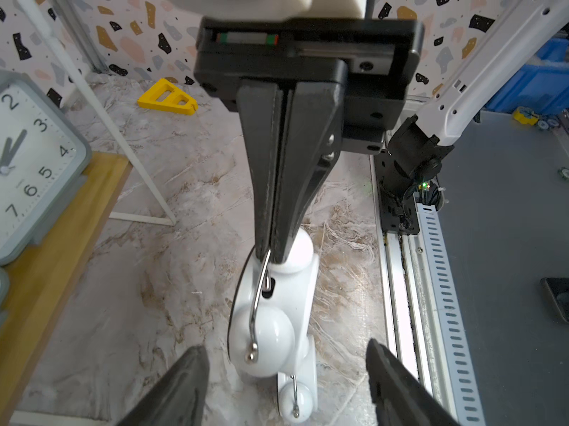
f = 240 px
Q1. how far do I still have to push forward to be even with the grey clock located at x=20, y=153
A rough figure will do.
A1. 6 inches

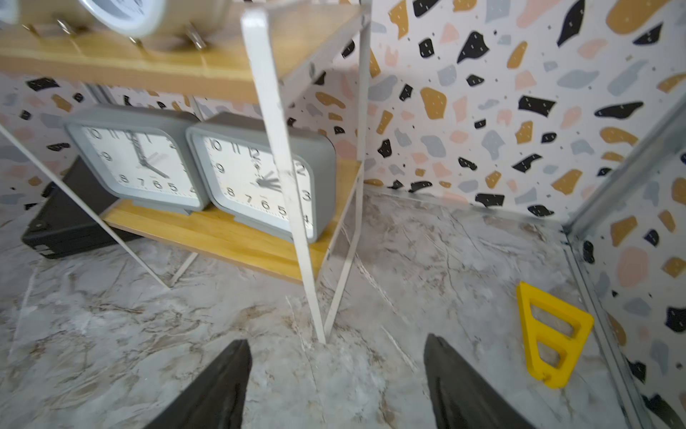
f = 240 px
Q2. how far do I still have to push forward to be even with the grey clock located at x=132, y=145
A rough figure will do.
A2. 8 inches

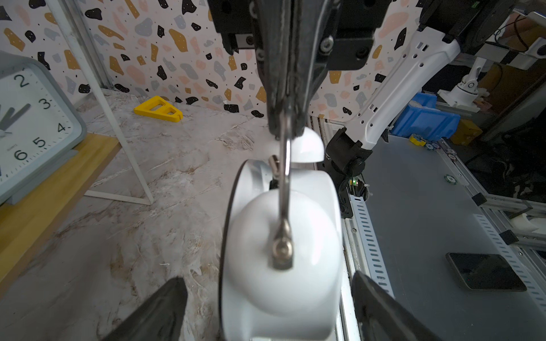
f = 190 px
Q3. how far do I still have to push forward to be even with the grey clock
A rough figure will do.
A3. 6 inches

